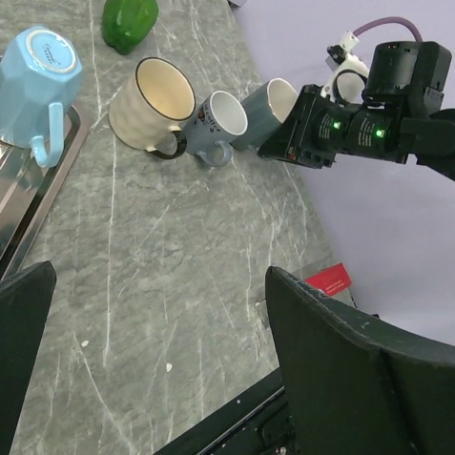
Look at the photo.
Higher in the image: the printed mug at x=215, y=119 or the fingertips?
In the image, the printed mug at x=215, y=119 appears higher than the fingertips.

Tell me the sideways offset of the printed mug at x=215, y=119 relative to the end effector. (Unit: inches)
About 2.2 inches right.

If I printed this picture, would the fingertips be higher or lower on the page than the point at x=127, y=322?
The fingertips are higher in the picture.

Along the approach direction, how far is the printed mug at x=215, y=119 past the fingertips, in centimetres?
Approximately 34.3 centimetres.

